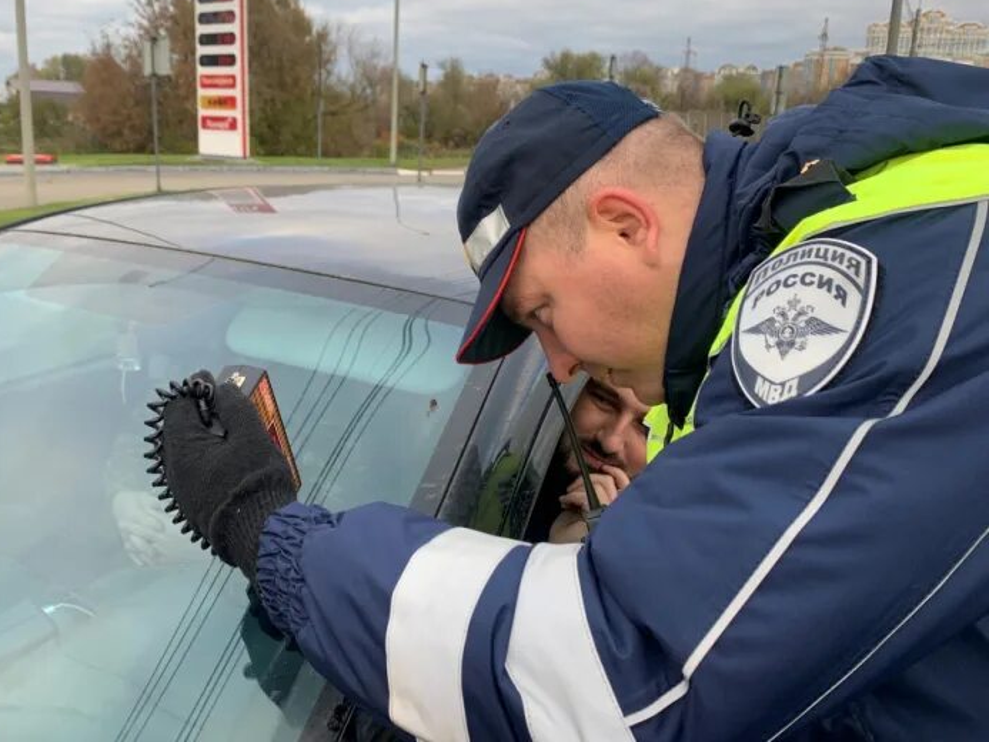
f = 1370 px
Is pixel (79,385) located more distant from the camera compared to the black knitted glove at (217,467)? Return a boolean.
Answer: True
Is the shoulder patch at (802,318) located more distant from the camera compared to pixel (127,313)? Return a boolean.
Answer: False
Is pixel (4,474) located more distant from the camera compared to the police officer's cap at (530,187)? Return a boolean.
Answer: True
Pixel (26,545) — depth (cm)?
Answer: 115.0
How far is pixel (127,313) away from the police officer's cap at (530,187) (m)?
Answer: 0.555
